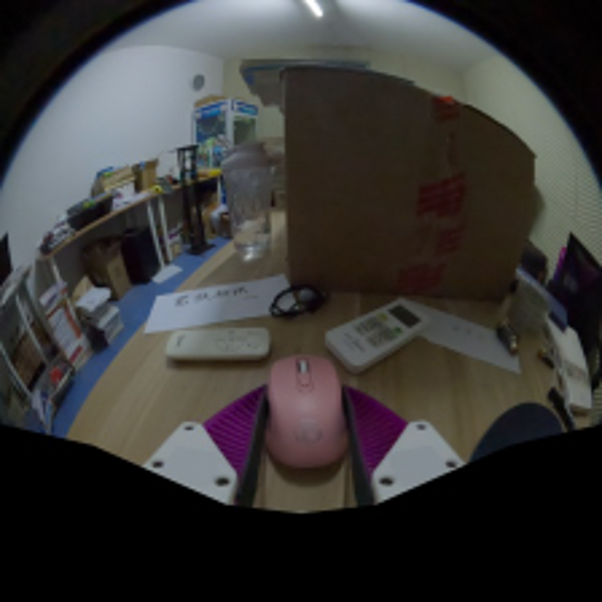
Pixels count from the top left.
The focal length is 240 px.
Which object has the greater depth, the spot at [391, 111] or the spot at [436, 337]?
the spot at [436, 337]
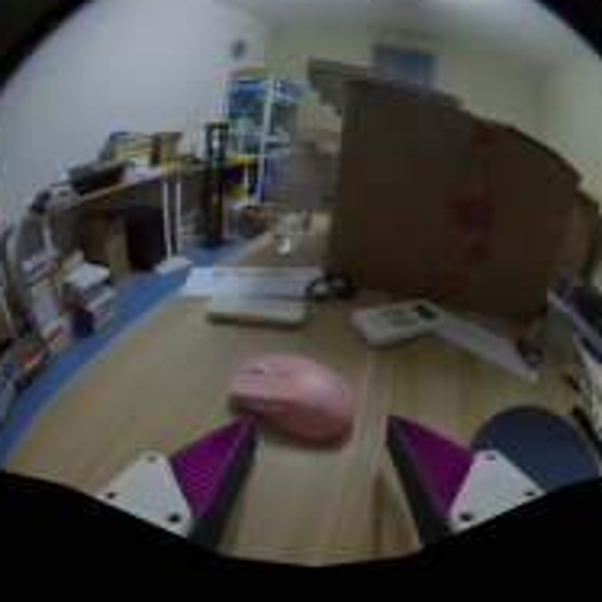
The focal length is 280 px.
Which object has the greater depth, the spot at [432, 194] or the spot at [262, 268]?
the spot at [262, 268]
